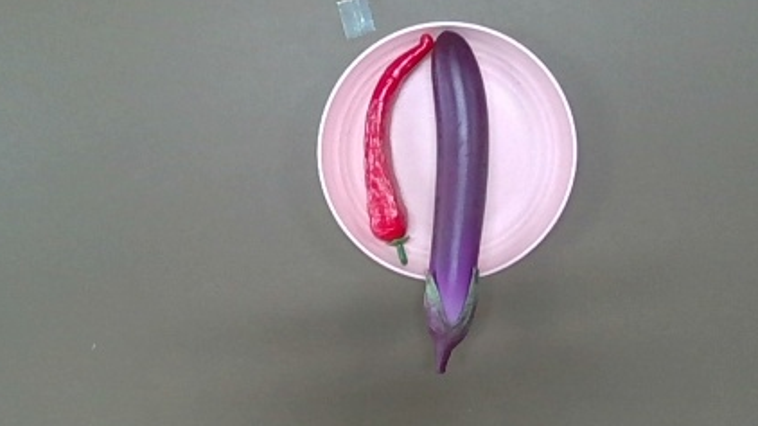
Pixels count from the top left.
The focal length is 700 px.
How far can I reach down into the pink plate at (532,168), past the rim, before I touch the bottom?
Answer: 2.3 cm
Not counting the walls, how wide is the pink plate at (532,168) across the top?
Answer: 18.4 cm
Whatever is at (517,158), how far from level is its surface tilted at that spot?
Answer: 6 degrees
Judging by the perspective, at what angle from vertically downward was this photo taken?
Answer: 7 degrees
